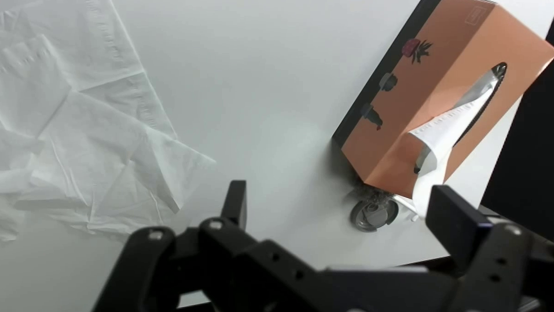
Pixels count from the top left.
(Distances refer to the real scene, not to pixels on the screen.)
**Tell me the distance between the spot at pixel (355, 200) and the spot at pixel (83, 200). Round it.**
About 18 in

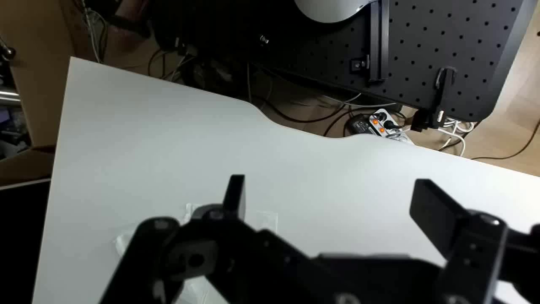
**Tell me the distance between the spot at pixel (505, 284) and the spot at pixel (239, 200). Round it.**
About 27 in

